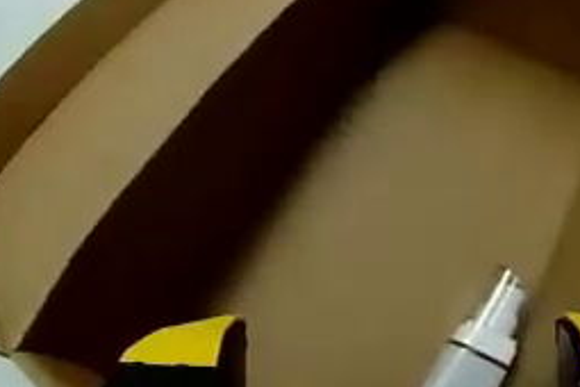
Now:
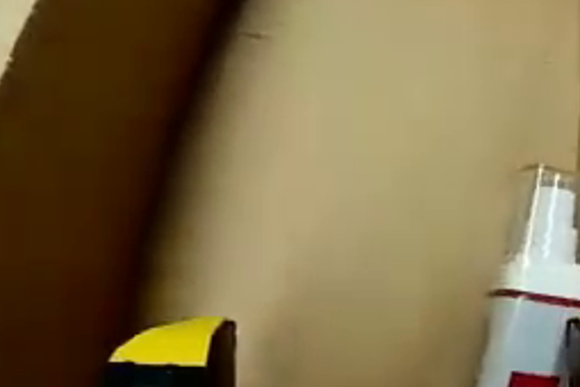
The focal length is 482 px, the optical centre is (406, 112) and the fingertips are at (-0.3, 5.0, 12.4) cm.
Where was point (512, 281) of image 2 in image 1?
[461, 336]
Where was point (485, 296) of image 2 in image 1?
[444, 350]
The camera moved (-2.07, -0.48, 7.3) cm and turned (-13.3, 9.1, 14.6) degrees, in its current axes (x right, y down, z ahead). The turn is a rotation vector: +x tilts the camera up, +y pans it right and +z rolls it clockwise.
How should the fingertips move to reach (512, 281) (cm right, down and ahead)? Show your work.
Same point in image 1: (461, 336)
Lens distortion: large, but it mostly cancels out here
Corrected for the turn = (461, 336) rotated by (13.3, -9.1, -14.6) degrees = (420, 201)
Parallax in x = 420 - 512 = -92 px
Pixels from centre = 420 - 406 = 14 px
Depth = (focal length * move right - pixels from centre * move ahead) / parallax = (482 * (-2.07) - 14 * 7.3) / (-92) = (-997.74 - 102.2) / (-92) = -1099.94 / (-92) = 12.0 cm
Right of the camera: about 2.8 cm
Down from the camera: about 4.5 cm
From the fingertips = (right, down, depth) - fingertips = (2.8, 4.5, 12.0) - (-0.3, 5.0, 12.4) = (3.1, -0.5, -0.4) cm
If I closed now, would that point be between the fingertips? maybe
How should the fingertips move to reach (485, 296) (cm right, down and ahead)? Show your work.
Same point in image 1: (444, 350)
Lens distortion: too large to triangulate
Depth: about 15.1 cm
Right of the camera: about 2.7 cm
Down from the camera: about 6.1 cm
From the fingertips = (right, down, depth) - fingertips = (2.7, 6.1, 15.1) - (-0.3, 5.0, 12.4) = (3.0, 1.1, 2.7) cm
If I closed now, would that point be between the fingertips? no
